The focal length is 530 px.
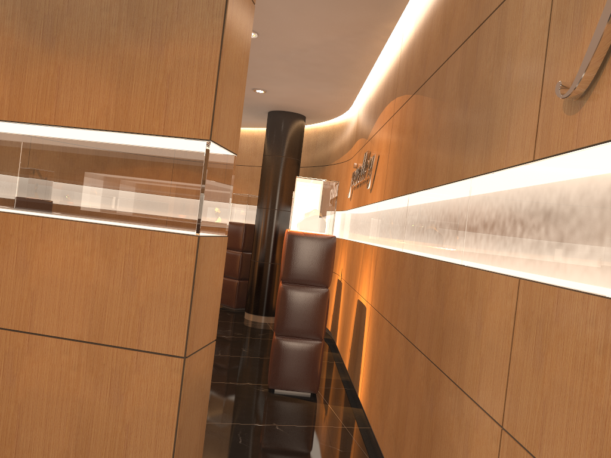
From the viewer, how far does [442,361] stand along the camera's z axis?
8.25ft

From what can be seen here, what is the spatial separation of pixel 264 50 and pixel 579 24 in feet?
13.9

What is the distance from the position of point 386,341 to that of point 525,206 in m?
2.17

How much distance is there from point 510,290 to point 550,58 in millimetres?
798

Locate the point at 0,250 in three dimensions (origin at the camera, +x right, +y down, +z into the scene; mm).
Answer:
(-1354, 97, 2351)

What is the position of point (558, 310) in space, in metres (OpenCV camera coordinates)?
(0.73, 0.24, 1.53)

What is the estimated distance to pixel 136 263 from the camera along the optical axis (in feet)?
7.40

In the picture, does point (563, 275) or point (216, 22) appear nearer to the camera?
point (563, 275)

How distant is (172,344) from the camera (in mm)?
2228

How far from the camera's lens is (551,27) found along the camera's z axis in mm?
1790

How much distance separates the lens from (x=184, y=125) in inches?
88.0

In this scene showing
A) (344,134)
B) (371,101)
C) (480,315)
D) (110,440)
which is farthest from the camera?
(344,134)

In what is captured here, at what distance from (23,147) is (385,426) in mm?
2725

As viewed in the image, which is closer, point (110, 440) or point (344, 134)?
point (110, 440)

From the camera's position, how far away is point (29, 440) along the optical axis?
232 centimetres

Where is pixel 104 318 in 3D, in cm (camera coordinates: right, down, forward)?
(-87, 39, 228)

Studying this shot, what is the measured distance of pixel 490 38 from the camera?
2373 millimetres

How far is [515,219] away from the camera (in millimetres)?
1906

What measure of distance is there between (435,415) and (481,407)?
22.0 inches

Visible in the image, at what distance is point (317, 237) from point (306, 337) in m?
0.93

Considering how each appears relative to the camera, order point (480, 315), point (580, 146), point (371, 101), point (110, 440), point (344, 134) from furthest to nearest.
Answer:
point (344, 134) > point (371, 101) > point (110, 440) > point (480, 315) > point (580, 146)

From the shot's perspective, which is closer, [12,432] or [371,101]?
[12,432]

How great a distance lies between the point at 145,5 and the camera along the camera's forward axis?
2.27 meters
